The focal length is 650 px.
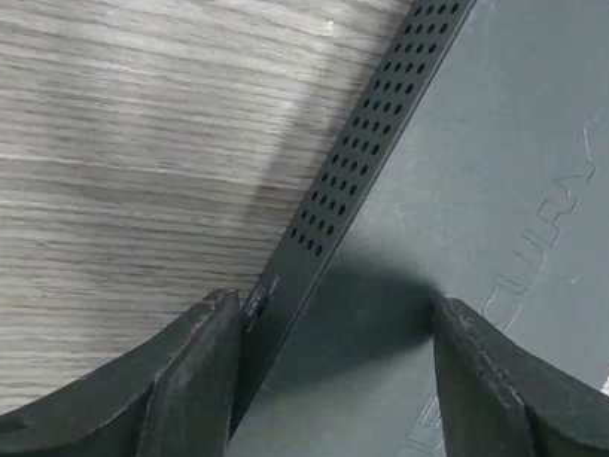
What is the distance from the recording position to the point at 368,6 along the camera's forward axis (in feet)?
0.492

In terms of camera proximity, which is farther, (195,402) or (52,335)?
(52,335)

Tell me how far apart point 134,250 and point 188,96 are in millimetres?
36

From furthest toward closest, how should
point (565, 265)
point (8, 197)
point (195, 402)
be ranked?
1. point (565, 265)
2. point (8, 197)
3. point (195, 402)

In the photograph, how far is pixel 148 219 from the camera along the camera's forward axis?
0.143m

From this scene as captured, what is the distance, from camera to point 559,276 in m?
0.160

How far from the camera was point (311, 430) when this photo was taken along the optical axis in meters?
0.144

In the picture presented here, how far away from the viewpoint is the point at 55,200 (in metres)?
0.135

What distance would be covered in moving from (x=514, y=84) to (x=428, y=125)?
2.3 cm

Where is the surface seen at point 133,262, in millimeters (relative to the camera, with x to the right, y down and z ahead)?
(-37, 8, 145)

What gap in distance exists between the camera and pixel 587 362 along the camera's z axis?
0.565ft

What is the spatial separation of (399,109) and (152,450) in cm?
8.6

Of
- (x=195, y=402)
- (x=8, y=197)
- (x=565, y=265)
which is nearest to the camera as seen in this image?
(x=195, y=402)

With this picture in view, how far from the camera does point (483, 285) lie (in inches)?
5.94

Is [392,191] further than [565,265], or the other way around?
[565,265]

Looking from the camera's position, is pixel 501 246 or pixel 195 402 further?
pixel 501 246

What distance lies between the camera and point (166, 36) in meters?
0.135

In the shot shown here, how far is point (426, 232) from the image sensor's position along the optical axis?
14.1 cm

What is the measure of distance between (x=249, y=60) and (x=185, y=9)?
0.017 metres

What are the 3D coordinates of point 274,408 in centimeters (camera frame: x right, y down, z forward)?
(-0.6, 3.9, 13.9)

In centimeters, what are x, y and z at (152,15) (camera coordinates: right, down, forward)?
(-3.1, -4.4, 13.3)

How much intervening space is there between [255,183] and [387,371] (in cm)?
5.3

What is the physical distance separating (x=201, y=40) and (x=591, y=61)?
0.291 feet
